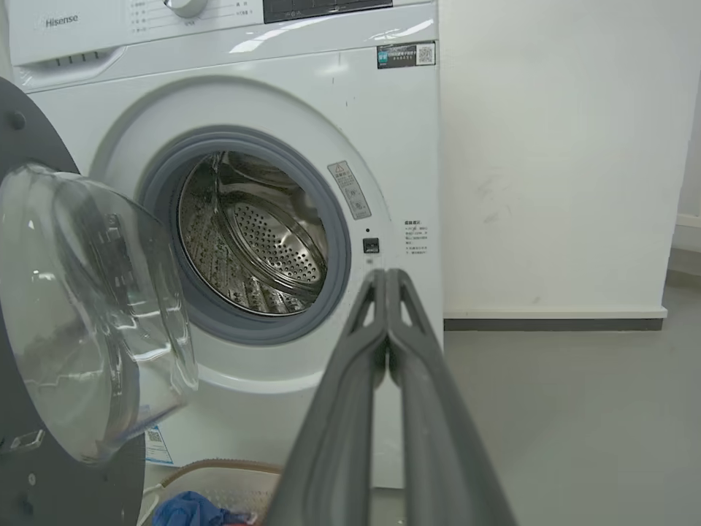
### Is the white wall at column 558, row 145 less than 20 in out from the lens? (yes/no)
No.

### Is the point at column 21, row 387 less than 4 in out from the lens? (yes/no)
No.

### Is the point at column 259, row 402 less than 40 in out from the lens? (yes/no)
Yes.

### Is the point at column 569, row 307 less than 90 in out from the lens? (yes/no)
Yes.

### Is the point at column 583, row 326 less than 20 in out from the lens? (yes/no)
No.

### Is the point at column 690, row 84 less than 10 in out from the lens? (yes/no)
No.

